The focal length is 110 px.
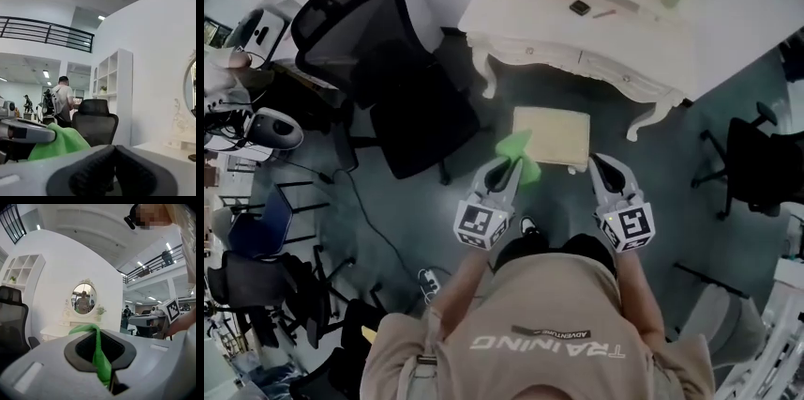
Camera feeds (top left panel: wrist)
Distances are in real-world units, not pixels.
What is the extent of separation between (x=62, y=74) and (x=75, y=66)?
0.62m

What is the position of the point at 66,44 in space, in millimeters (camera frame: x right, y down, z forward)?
(-1067, -1752, 3320)

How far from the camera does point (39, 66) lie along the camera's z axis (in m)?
3.92

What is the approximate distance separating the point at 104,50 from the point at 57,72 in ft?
8.43

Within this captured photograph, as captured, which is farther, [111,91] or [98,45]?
[98,45]

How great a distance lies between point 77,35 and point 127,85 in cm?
296.7

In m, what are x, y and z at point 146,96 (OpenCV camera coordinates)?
(0.580, -0.009, 1.193)

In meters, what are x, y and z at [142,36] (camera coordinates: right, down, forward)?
(0.599, -0.867, 1.275)

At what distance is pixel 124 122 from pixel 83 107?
60.9cm

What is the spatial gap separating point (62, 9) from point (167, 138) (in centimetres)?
478.4

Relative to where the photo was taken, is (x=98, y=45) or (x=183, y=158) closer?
(x=183, y=158)

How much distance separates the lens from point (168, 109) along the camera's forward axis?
2.937 ft

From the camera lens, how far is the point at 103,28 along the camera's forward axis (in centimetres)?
277.4

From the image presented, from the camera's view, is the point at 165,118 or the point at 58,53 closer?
the point at 165,118

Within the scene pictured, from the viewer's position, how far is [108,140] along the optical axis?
1.03 m

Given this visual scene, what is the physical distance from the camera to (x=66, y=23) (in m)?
3.29

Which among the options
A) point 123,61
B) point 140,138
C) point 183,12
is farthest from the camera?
point 123,61

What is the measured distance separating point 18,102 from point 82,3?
20.154 feet

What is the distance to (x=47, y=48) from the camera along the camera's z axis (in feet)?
9.90

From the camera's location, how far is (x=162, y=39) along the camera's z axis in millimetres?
962

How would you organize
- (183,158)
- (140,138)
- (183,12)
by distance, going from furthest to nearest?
(140,138) > (183,12) > (183,158)

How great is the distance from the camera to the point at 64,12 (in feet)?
10.75

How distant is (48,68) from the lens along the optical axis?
4.04m
